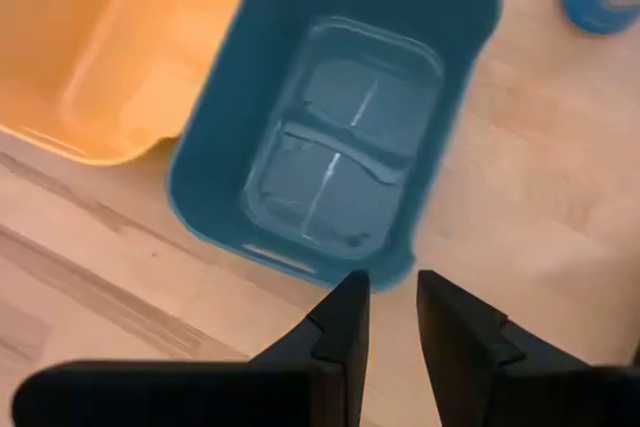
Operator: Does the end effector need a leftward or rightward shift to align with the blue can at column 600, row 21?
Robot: Right!
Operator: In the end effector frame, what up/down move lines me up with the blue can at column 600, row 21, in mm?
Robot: I'd say 92 mm up.
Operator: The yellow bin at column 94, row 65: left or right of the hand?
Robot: My answer: left.
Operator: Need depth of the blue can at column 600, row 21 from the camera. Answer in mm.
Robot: Approximately 280 mm.
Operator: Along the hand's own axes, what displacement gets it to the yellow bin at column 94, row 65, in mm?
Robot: The gripper should go 217 mm left, 62 mm up and 223 mm forward.
